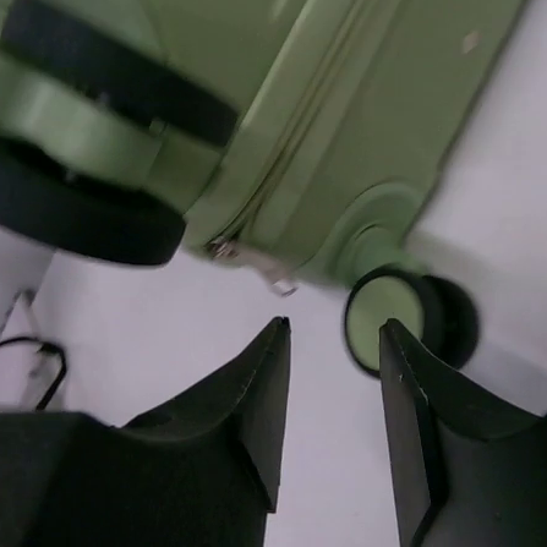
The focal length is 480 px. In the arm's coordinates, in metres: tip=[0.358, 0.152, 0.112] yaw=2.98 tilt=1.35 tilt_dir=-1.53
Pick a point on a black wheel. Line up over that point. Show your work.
Black wheel: pixel (5, 179)
Spot straight below the gripper: (502, 378)
Offset right in the picture ≈ -0.013 m
Offset up in the picture ≈ 0.016 m
Picture right, in the arm's axes = (cos(yaw), sin(yaw)) = (cos(2.98), sin(2.98)) = (-0.987, 0.161)
Picture up, in the arm's axes = (-sin(yaw), cos(yaw)) = (-0.161, -0.987)
Move = offset right * picture right + offset up * picture up = -0.013 * (-0.987, 0.161) + 0.016 * (-0.161, -0.987) = (0.010, -0.018) m
Target = tip + move = (0.358, 0.152) + (0.010, -0.018) = (0.368, 0.134) m
Distance to move = sqrt(0.010^2 + (-0.018)^2) = 0.021 m
Lined up already (within 0.02 m)? 0.021 >= 0.02, so no
